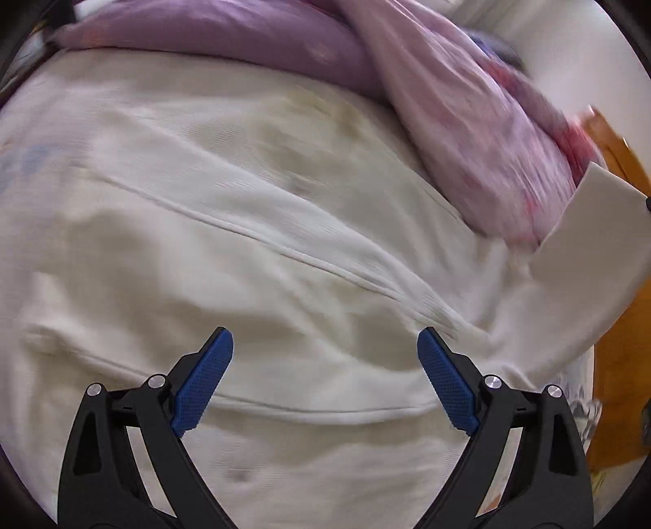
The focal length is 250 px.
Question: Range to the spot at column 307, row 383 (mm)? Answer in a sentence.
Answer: The distance between the lens and the spot at column 307, row 383 is 133mm.

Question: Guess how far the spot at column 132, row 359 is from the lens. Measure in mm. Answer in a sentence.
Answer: The distance from the camera to the spot at column 132, row 359 is 101mm.

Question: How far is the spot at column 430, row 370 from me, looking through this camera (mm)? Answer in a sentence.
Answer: Along the camera's viewing axis, the spot at column 430, row 370 is 91mm out.

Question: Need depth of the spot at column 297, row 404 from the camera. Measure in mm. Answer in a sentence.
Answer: The spot at column 297, row 404 is at a depth of 126mm.

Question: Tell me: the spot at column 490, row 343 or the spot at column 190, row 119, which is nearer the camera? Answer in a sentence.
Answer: Comparing how far the spot at column 490, row 343 and the spot at column 190, row 119 are from the camera, the nearer is the spot at column 190, row 119.

